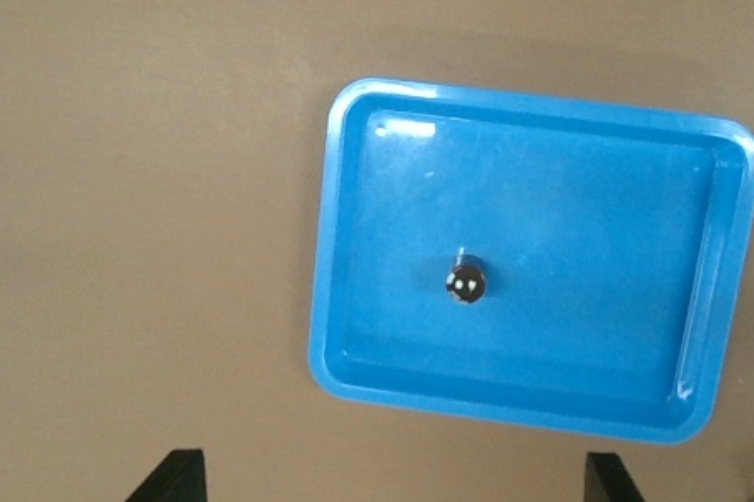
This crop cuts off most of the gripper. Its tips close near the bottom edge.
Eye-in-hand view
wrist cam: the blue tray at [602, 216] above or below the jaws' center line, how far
Approximately 5.3cm up.

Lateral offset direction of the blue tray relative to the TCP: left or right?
Right, judging by the image.

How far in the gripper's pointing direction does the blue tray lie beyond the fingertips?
37.0cm ahead.

